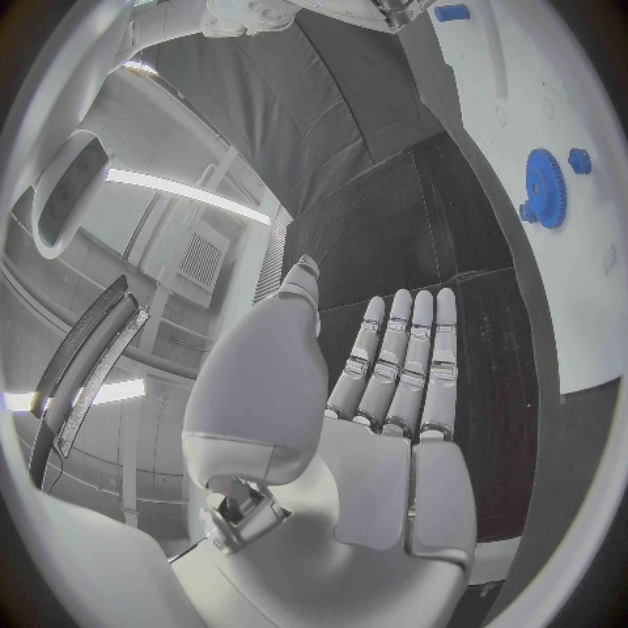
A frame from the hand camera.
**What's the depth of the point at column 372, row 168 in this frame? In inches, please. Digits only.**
37.4

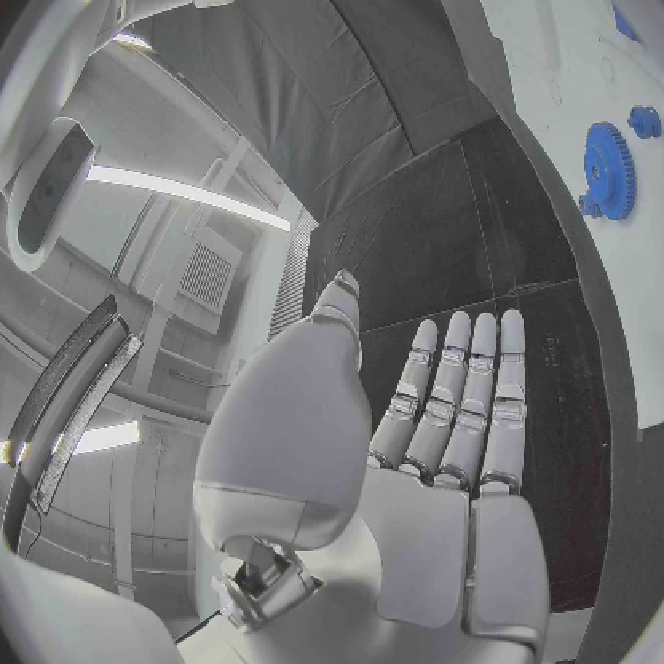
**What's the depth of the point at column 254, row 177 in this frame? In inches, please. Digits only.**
96.7

